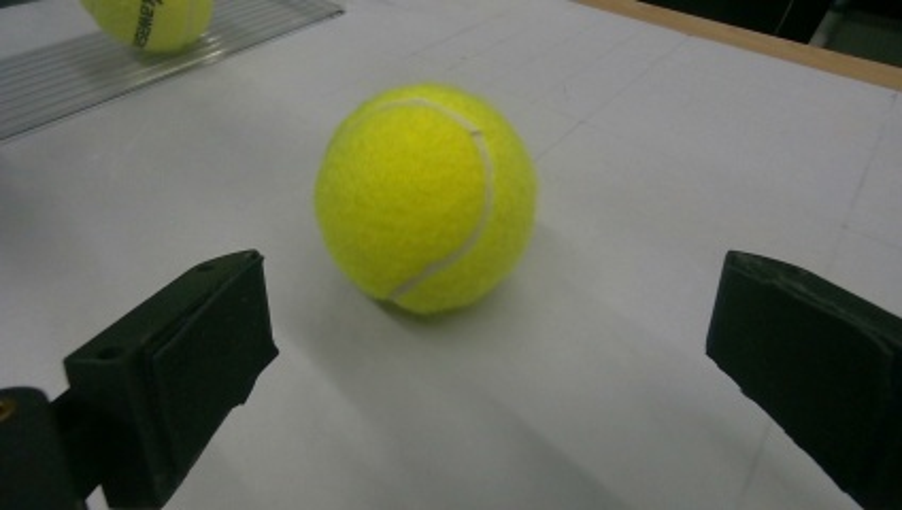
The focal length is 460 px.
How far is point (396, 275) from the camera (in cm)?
12.2
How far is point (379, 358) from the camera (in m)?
0.14
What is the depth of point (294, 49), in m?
0.29
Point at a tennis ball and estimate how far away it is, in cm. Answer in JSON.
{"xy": [424, 198], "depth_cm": 11.2}
